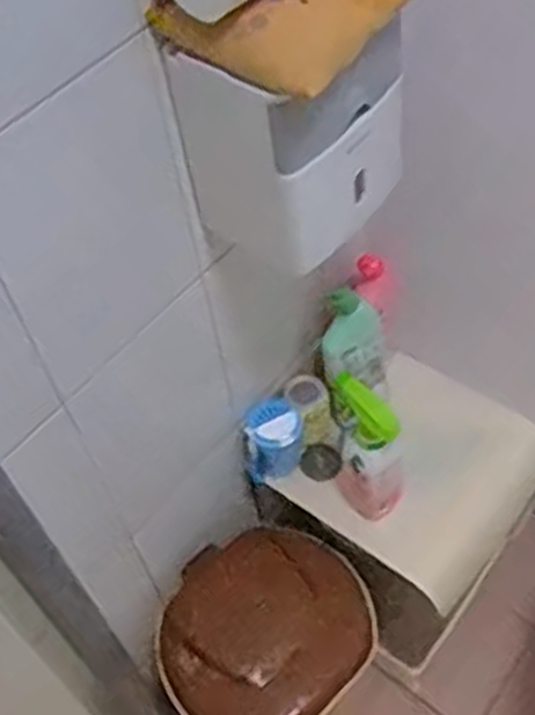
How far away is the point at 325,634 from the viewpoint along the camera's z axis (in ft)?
3.693

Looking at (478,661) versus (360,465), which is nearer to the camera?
(360,465)

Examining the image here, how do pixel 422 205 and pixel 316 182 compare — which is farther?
pixel 422 205

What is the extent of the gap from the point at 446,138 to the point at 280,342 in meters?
0.349

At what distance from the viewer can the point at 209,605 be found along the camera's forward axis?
45.70 inches

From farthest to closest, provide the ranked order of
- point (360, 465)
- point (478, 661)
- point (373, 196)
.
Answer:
point (478, 661) → point (360, 465) → point (373, 196)

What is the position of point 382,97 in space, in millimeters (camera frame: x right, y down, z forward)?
(105, -236, 784)

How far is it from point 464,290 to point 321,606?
1.475 feet

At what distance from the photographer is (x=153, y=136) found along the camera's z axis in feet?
2.610

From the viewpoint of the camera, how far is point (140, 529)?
3.576ft

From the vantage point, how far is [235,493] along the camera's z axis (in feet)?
3.880

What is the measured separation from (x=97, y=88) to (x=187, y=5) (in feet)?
0.350

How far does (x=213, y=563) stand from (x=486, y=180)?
61.6 centimetres

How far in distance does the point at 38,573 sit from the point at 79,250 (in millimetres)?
327

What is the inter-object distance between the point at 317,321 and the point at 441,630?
1.789 feet

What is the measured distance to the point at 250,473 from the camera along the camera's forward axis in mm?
1178

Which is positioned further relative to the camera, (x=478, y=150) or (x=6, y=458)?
(x=478, y=150)

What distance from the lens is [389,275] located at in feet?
3.902

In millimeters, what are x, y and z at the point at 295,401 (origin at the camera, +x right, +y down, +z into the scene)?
(38, 57, 1180)

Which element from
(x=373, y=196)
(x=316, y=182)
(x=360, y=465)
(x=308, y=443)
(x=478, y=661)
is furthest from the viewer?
(x=478, y=661)

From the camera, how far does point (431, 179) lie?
1132 mm

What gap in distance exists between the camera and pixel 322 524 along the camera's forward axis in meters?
1.185

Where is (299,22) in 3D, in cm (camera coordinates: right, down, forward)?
(2.5, -26.9, 68.8)
